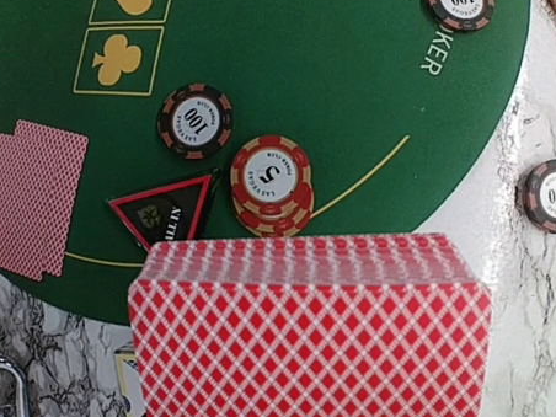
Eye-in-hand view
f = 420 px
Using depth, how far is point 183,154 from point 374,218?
105 mm.
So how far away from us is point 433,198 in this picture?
207 mm.
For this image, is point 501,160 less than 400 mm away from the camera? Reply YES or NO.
YES.
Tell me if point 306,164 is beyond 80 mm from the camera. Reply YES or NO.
YES.
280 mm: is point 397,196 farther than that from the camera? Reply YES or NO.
NO.
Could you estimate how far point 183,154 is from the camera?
212 mm.
